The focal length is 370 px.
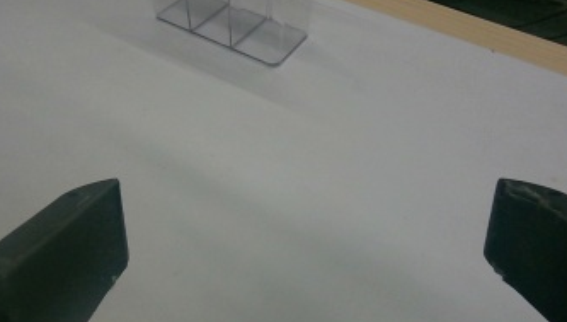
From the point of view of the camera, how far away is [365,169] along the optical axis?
23.7cm

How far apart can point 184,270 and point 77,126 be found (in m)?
0.127

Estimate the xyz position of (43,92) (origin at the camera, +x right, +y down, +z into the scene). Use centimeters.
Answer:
(-17.1, -4.9, 25.7)

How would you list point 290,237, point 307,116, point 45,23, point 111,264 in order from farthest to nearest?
1. point 45,23
2. point 307,116
3. point 290,237
4. point 111,264

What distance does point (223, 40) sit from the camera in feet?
0.980

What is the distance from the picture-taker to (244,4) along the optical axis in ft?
0.864

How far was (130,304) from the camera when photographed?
0.175m

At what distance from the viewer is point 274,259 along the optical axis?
19.5 centimetres

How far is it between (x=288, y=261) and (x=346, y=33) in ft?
0.718

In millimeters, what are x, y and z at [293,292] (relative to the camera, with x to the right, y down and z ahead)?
(5, 66, 186)

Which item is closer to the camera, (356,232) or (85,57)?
(356,232)

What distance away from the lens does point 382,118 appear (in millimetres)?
267

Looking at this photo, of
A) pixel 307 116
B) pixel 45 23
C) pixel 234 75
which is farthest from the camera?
pixel 45 23

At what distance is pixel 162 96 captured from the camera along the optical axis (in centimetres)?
26.4

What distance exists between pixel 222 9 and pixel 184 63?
0.050 metres

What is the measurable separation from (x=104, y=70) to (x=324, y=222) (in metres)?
0.200

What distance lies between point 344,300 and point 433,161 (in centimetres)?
11.5

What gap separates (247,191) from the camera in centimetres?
22.0

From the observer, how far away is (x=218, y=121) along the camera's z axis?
253mm

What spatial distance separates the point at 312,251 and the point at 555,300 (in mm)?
133

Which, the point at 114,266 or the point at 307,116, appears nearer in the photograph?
the point at 114,266

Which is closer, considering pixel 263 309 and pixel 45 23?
pixel 263 309

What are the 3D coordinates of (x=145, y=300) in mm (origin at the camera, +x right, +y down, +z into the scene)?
(-67, 68, 176)
